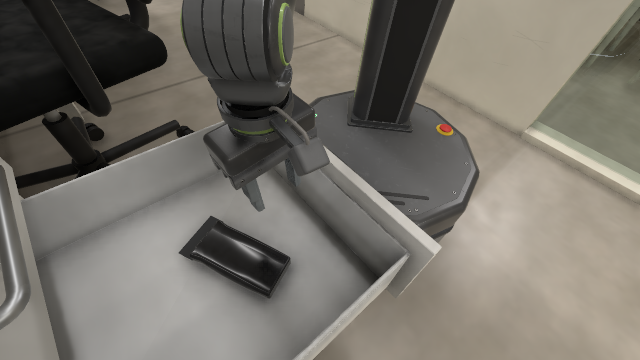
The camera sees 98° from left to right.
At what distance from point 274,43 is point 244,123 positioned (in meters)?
0.075

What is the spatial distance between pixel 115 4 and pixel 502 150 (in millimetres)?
2409

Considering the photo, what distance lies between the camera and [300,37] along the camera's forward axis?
1.702 metres

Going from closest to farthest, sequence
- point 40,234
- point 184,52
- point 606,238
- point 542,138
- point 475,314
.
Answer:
point 40,234, point 475,314, point 606,238, point 542,138, point 184,52

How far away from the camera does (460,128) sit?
1.233 metres

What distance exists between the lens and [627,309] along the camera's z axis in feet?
2.507

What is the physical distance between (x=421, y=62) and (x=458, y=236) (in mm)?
544

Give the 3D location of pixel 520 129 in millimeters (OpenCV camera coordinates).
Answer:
(872, -220, 1214)

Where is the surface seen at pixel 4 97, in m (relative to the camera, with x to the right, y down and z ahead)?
(-0.478, -0.125, 0.423)

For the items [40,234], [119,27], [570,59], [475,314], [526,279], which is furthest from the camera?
[570,59]

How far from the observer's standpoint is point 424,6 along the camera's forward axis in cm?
54.8

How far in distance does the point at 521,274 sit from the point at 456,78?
3.006 feet

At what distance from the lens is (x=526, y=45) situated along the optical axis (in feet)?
3.489

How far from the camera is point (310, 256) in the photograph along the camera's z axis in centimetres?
44.1

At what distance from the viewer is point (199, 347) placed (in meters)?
0.352

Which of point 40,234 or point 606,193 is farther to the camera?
point 606,193

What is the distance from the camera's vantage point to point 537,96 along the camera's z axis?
3.647 feet

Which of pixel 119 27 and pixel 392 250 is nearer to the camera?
pixel 392 250

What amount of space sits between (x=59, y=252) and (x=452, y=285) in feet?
2.799

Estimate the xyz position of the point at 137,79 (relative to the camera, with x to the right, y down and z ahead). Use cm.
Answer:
(-84.3, -46.4, 129.1)

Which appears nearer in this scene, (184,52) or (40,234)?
(40,234)

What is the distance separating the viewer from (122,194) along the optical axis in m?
0.430

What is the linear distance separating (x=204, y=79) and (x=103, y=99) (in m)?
0.923
